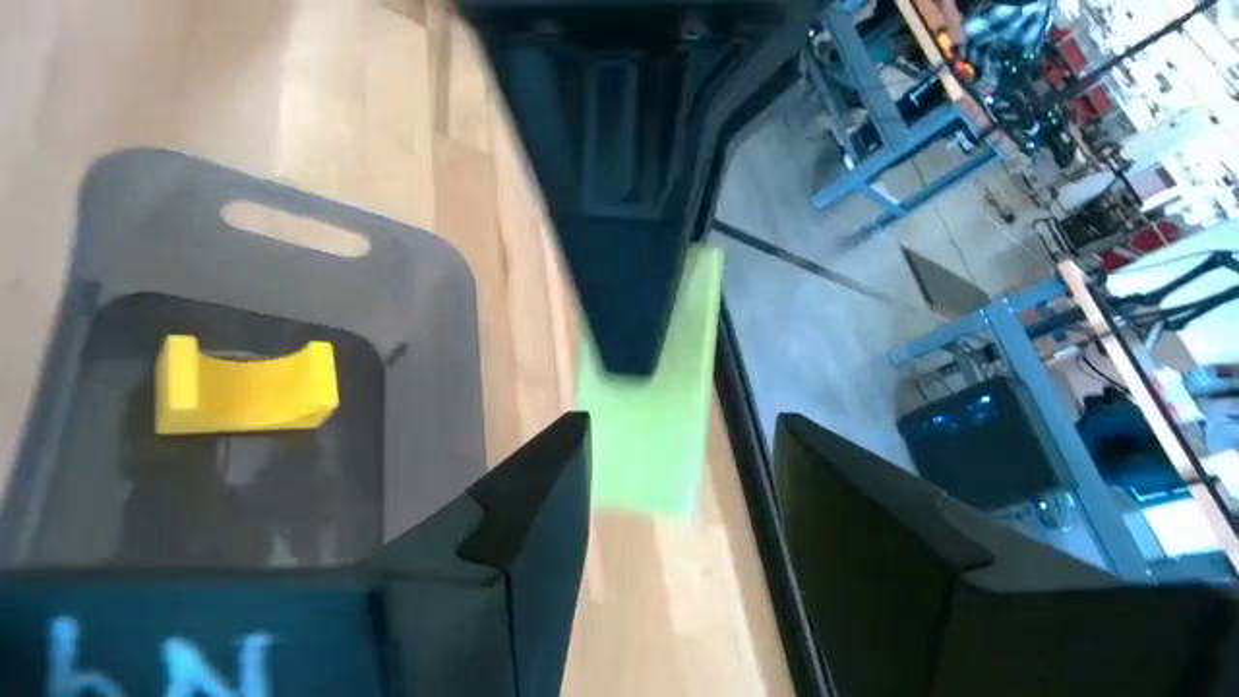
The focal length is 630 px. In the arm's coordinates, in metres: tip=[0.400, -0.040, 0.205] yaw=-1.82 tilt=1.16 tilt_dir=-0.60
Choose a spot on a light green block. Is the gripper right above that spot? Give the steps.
Light green block: at (651, 409)
Where the gripper would land: (294, 670)
Offset right in the image ≈ 0.015 m
Offset up in the image ≈ 0.027 m
Image right, in the arm's axes = (cos(yaw), sin(yaw)) = (cos(-1.82), sin(-1.82)) = (-0.247, -0.969)
Image up, in the arm's axes = (-sin(yaw), cos(yaw)) = (0.969, -0.247)
Move = offset right × image right + offset up × image up = 0.015 × (-0.247, -0.969) + 0.027 × (0.969, -0.247) = (0.022, -0.021) m
Goal = tip + move = (0.400, -0.040) + (0.022, -0.021) = (0.422, -0.061) m
Length of the move = √(0.022² + (-0.021)²) = 0.030 m
Lined up (within 0.02 m)? 0.030 ≥ 0.02, so no
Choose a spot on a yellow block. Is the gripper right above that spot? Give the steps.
Yellow block: at (221, 395)
Where the gripper would land: (294, 670)
Offset right in the image ≈ -0.065 m
Offset up in the image ≈ 0.091 m
Image right, in the arm's axes = (cos(yaw), sin(yaw)) = (cos(-1.82), sin(-1.82)) = (-0.247, -0.969)
Image up, in the arm's axes = (-sin(yaw), cos(yaw)) = (0.969, -0.247)
Move = offset right × image right + offset up × image up = -0.065 × (-0.247, -0.969) + 0.091 × (0.969, -0.247) = (0.104, 0.041) m
Goal = tip + move = (0.400, -0.040) + (0.104, 0.041) = (0.504, 0.001) m
Length of the move = √(0.104² + 0.041²) = 0.112 m
Lined up (within 0.02 m)? 0.112 ≥ 0.02, so no
